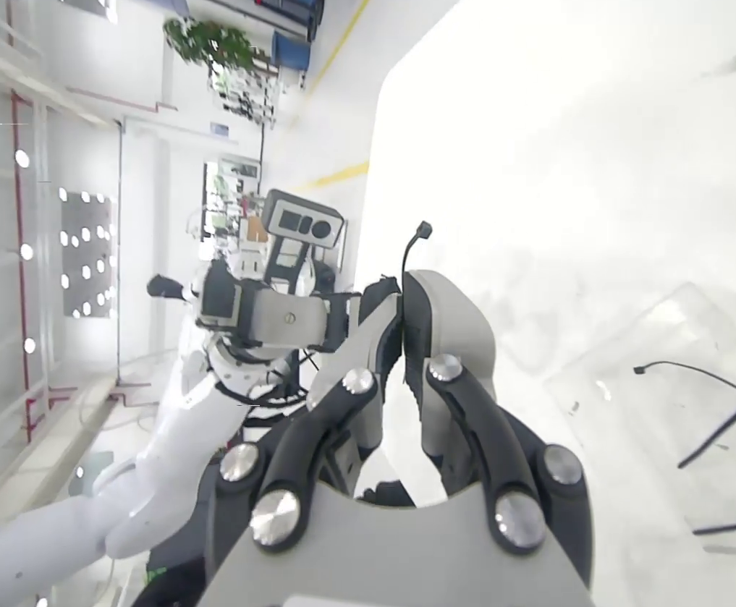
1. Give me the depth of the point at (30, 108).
Roughly 538.1 centimetres from the viewpoint.
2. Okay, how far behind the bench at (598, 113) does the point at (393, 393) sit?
25.5 centimetres.
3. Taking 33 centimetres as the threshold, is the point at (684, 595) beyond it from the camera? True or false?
False
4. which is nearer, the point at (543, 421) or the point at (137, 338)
The closer one is the point at (543, 421).
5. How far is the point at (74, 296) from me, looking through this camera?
I'd estimate 602.7 centimetres.
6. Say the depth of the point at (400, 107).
Looks like 49.8 centimetres.
